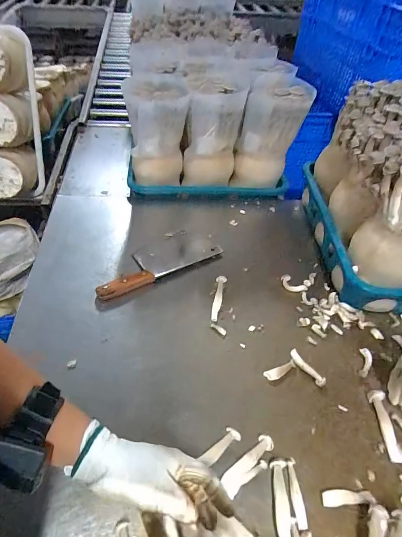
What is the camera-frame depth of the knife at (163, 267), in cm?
71.4
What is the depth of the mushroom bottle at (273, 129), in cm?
85.0
